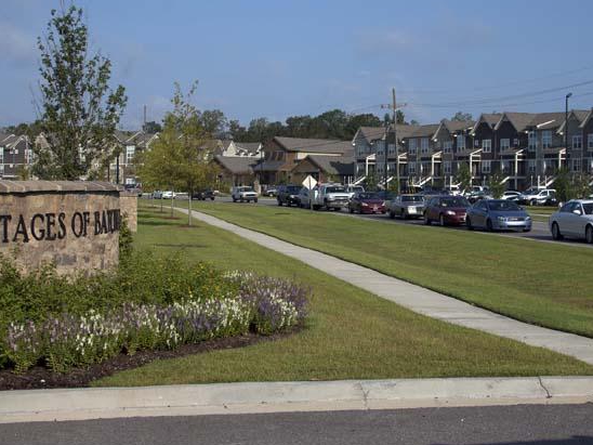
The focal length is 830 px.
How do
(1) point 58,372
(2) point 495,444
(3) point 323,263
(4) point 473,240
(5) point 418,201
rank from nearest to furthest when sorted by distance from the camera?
1. (2) point 495,444
2. (1) point 58,372
3. (3) point 323,263
4. (4) point 473,240
5. (5) point 418,201

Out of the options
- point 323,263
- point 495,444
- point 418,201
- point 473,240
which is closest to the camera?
point 495,444

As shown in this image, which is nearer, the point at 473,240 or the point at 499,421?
the point at 499,421

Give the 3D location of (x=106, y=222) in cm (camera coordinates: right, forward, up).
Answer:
(-263, 1147, 0)

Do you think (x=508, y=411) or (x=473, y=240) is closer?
(x=508, y=411)

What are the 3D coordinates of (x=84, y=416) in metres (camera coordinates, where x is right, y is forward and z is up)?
(-1.76, 6.89, -1.61)

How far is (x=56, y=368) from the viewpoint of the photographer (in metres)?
7.72

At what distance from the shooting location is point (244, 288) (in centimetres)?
1106

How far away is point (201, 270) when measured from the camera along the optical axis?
10908 mm

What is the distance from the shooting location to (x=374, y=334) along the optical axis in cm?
987

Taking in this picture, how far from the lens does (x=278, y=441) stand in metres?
6.31

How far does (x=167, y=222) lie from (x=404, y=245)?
41.5 ft

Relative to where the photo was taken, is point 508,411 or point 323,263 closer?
point 508,411

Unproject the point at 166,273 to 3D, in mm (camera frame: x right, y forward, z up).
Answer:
(-1685, 10725, -657)

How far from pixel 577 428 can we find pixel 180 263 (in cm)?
612

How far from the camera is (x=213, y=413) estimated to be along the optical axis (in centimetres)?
705

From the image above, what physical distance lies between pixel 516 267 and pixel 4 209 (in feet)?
45.5

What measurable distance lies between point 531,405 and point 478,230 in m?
29.5

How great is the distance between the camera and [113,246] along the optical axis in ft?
38.3

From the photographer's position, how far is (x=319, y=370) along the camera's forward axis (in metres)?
7.97

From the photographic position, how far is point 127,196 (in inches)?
1039

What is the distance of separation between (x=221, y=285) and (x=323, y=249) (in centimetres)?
1285

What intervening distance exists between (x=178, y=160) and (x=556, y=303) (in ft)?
72.5
